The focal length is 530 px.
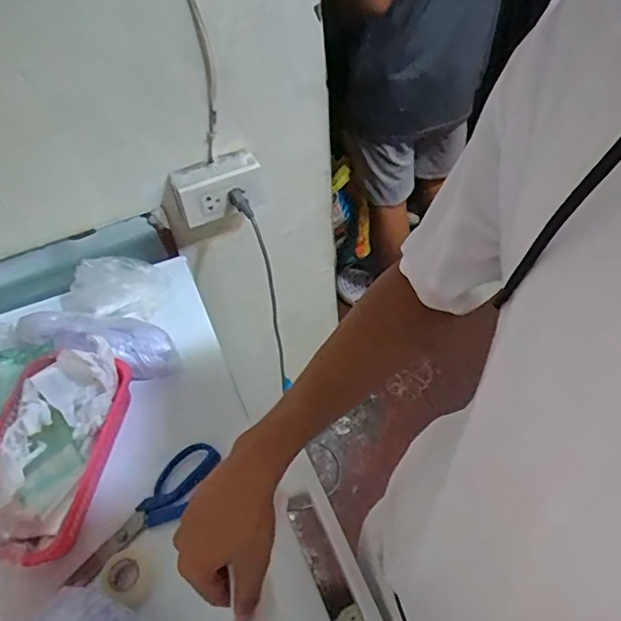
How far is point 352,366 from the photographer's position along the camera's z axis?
1.462ft

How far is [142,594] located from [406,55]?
1.026 m

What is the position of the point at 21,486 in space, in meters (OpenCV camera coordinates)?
(-0.309, 0.188, 0.566)

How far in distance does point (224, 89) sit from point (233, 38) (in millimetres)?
66

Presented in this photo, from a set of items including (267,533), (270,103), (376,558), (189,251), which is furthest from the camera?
(189,251)

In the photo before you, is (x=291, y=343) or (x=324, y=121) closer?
(x=324, y=121)

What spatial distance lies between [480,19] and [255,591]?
1.180 metres

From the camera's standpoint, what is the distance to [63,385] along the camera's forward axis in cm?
59.9

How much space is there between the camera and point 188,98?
83.4 centimetres

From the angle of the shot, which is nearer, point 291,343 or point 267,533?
point 267,533

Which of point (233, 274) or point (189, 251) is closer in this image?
point (189, 251)

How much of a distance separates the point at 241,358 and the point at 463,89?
0.827 m

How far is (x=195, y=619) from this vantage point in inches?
19.96

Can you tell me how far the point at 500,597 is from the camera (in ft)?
1.010

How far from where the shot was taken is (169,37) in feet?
2.196

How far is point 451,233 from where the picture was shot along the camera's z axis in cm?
36.7

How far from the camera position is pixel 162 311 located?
0.740m

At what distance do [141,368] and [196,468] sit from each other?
146 millimetres

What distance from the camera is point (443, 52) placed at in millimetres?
1120

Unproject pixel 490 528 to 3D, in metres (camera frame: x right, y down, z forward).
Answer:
(0.101, 0.122, 0.298)

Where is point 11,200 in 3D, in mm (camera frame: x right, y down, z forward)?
(-422, -155, 747)

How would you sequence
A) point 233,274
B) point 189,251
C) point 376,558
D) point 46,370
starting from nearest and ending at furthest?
point 376,558, point 46,370, point 189,251, point 233,274

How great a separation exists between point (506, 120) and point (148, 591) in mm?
506
